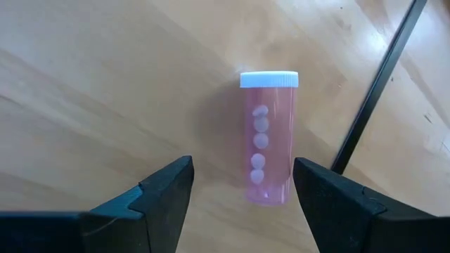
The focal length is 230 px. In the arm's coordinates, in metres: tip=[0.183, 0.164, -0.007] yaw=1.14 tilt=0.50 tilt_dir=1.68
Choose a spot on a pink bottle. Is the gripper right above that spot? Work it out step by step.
Pink bottle: at (267, 140)
Spot straight below the gripper: (236, 163)
Error right in the image ≈ 0.011 m
Error up in the image ≈ 0.013 m
Image right, in the arm's axes = (cos(yaw), sin(yaw)) = (cos(1.14), sin(1.14)) = (0.418, 0.909)
Image up, in the arm's axes = (-sin(yaw), cos(yaw)) = (-0.909, 0.418)
Move = error right · image right + error up · image up = 0.011 · (0.418, 0.909) + 0.013 · (-0.909, 0.418) = (-0.007, 0.015) m
New position = tip + move = (0.183, 0.164) + (-0.007, 0.015) = (0.176, 0.179) m
Distance to move = √((-0.007)² + 0.015²) = 0.017 m
Lined up (within 0.02 m)? 0.017 < 0.02, so yes
